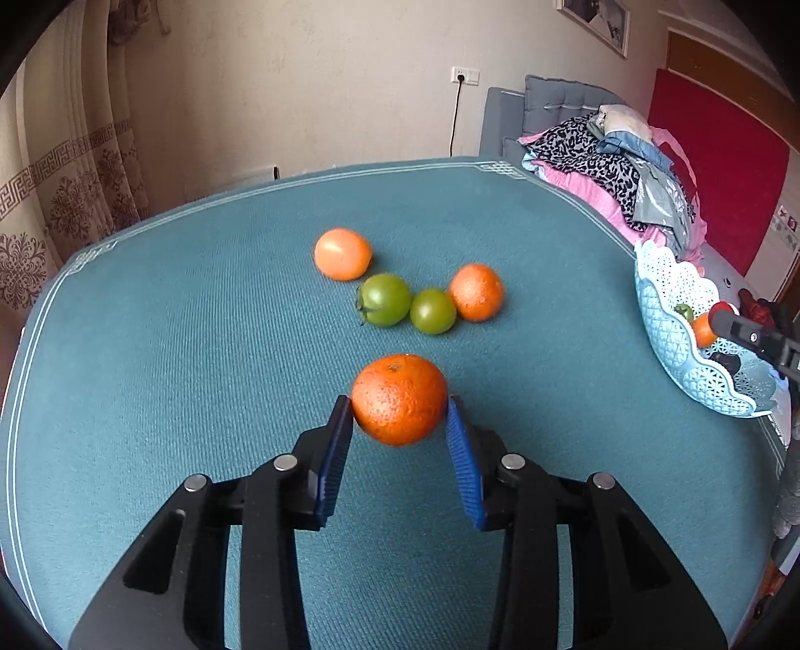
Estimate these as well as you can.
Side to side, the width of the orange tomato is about 4.2 centimetres.
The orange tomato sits 20.9 centimetres from the camera.
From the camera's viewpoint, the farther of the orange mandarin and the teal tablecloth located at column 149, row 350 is the teal tablecloth.
